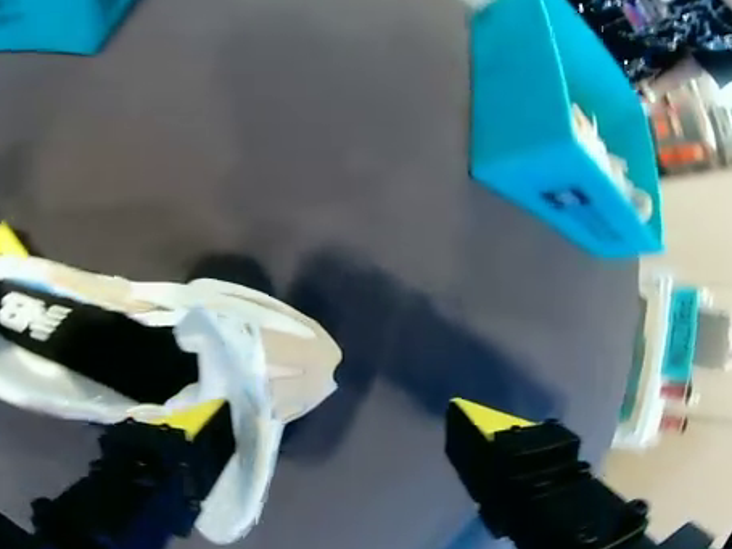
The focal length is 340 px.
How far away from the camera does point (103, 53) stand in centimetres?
18.5

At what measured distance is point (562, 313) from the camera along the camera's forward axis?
1.483 ft

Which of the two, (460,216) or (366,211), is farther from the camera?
(460,216)

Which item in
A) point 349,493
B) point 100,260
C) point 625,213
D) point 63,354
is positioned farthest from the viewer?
point 625,213

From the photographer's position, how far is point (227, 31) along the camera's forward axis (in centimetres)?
24.0

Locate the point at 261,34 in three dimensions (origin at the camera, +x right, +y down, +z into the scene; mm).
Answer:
(-96, -232, 255)

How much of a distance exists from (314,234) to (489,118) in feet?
0.800

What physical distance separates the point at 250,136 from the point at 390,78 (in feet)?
0.553

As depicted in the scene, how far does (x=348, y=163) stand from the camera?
0.293 meters

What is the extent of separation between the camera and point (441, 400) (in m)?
0.336

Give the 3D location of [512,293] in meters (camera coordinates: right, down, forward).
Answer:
(0.181, 0.023, 0.392)

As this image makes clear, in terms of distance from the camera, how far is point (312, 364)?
0.699ft

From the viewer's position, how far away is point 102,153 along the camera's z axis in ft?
0.638

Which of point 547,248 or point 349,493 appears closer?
point 349,493

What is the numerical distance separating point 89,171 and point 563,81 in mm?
422

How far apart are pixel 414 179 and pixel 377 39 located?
0.567 ft

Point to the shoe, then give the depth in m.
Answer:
[78,350], 0.167 m

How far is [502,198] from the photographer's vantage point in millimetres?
389
